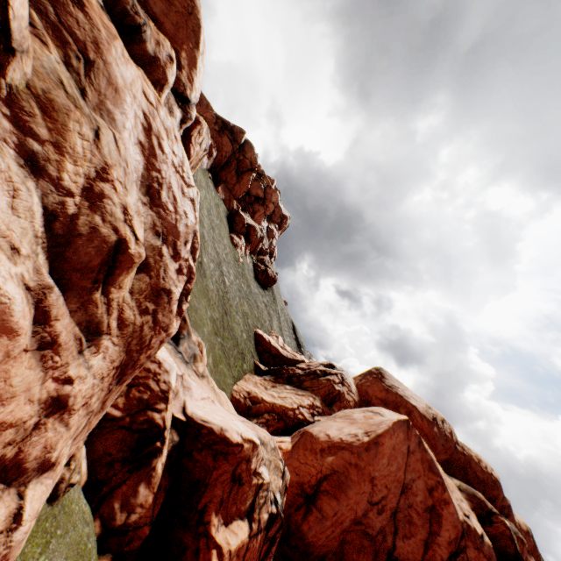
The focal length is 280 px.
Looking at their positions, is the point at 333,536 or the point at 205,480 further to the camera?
the point at 333,536

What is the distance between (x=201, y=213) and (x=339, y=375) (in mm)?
28057

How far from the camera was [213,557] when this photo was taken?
8.46 m

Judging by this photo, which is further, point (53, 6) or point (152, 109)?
point (152, 109)

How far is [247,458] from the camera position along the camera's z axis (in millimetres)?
10234

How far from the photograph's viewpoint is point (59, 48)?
284 centimetres

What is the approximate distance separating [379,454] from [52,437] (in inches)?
861

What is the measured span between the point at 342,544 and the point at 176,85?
84.2 ft

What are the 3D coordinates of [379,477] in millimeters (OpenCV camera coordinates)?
(7088, 14020, 19984)

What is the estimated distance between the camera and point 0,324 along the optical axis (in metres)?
2.12

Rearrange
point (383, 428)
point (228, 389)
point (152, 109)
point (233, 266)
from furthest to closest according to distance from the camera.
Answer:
point (233, 266) → point (228, 389) → point (383, 428) → point (152, 109)

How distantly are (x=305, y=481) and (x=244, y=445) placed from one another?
11.6 metres

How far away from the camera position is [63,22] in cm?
287

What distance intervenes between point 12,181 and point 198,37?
24.4ft

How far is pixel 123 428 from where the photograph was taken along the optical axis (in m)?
7.73

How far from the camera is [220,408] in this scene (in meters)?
13.2

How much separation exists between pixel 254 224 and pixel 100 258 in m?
57.9

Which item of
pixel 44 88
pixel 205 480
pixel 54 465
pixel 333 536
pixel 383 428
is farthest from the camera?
pixel 383 428

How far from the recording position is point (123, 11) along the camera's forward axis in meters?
4.05

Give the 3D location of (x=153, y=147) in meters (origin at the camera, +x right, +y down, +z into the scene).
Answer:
(-1.90, -1.99, 4.20)

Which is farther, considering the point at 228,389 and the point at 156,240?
the point at 228,389

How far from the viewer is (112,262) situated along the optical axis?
331 centimetres

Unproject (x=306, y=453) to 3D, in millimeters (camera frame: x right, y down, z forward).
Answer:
(1875, 12556, 20344)
